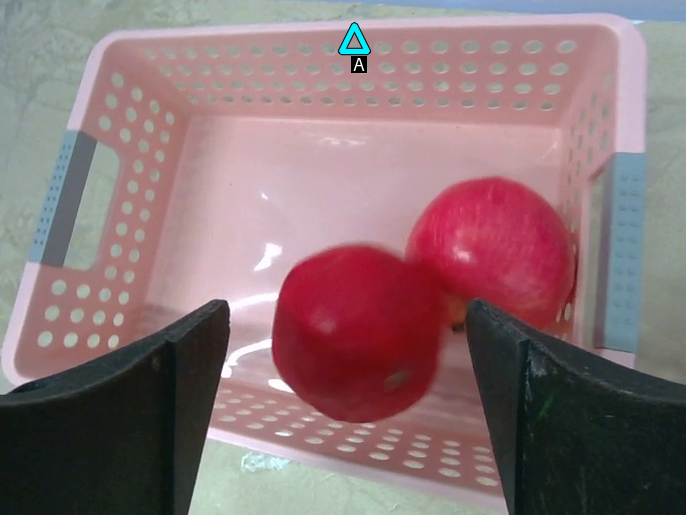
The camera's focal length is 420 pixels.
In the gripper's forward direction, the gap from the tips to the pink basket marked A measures fourteen centimetres.
